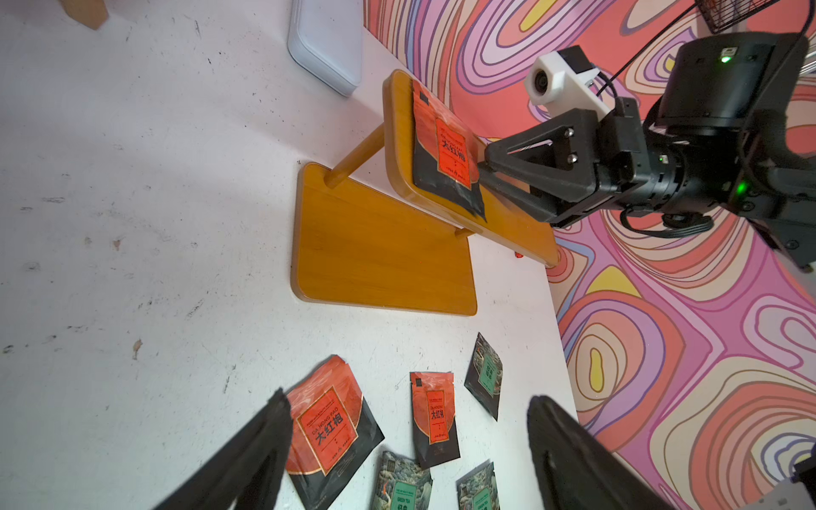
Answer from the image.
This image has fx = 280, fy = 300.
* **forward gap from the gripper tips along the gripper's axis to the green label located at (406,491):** 3.3 inches
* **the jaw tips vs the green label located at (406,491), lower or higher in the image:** Higher
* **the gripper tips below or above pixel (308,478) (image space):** Above
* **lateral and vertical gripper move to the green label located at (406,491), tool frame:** Left by 0.1 inches, down by 9.0 inches
